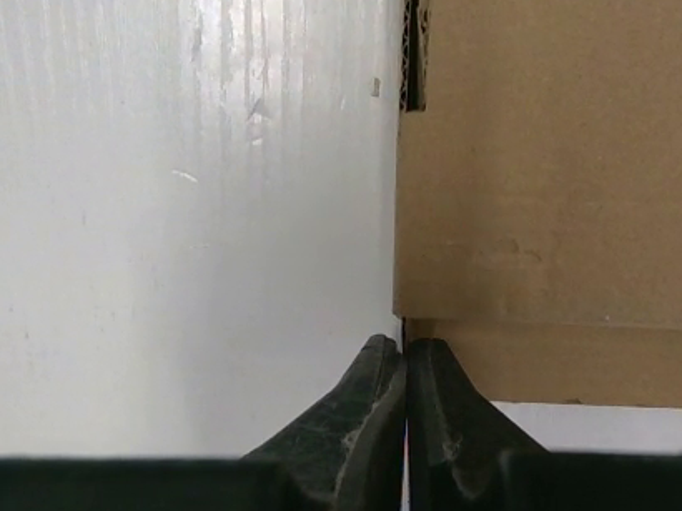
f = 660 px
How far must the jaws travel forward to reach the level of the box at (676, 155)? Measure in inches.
about 0.5 in

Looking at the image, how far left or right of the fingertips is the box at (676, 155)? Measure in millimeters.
51 mm to the right

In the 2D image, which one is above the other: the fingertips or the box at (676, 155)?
the box at (676, 155)

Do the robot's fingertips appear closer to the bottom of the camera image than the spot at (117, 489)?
no

